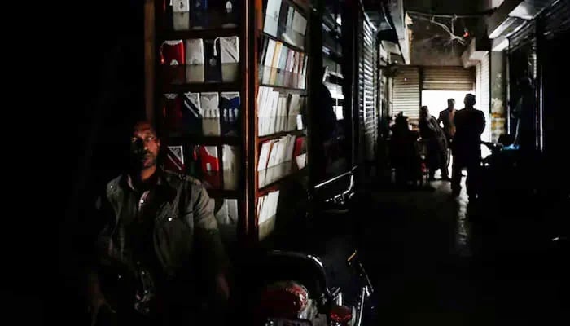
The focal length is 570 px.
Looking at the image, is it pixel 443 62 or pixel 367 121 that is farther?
pixel 443 62

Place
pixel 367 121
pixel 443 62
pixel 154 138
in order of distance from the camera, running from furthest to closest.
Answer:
pixel 443 62 → pixel 367 121 → pixel 154 138

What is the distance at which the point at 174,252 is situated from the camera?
3.61 metres

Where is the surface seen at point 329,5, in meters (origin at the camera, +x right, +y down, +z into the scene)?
(0.61, -2.15, 7.73)

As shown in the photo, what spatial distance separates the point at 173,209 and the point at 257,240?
0.89m

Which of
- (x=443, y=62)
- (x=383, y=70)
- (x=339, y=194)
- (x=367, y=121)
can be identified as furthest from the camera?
(x=443, y=62)

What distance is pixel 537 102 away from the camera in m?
10.4

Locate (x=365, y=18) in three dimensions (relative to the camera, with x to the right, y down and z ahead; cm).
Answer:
(153, -276, 1081)

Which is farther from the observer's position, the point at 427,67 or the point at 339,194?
the point at 427,67

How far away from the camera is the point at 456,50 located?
23859mm

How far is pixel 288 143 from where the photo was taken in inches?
202

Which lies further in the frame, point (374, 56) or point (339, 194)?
point (374, 56)

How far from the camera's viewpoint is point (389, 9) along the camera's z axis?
10375mm

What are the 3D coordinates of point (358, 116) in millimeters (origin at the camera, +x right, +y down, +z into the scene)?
(1268, -792, 9734)

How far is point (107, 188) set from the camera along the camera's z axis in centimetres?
363

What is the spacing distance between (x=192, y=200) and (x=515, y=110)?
10.3 metres

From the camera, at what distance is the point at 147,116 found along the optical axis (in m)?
4.28

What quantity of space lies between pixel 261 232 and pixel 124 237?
1.19 metres

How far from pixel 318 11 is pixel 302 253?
12.1 feet

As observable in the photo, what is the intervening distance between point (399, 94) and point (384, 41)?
9139 millimetres

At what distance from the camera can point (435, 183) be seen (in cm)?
1505

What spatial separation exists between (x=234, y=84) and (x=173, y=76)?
500mm

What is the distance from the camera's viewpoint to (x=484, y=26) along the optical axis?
1605cm
